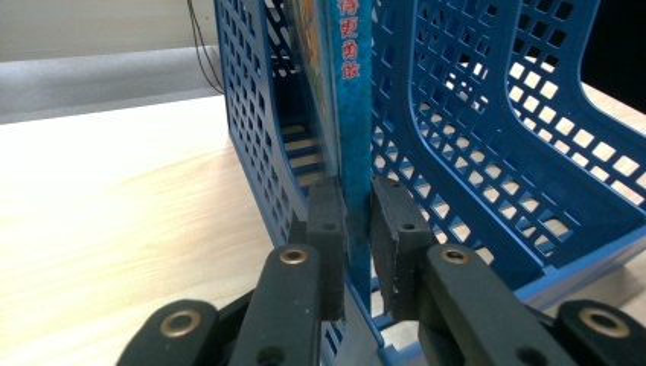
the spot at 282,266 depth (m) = 0.066
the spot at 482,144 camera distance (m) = 0.252
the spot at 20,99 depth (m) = 1.411
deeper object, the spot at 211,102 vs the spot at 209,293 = spot at 211,102
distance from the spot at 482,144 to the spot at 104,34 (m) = 1.434
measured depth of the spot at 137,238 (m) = 0.229
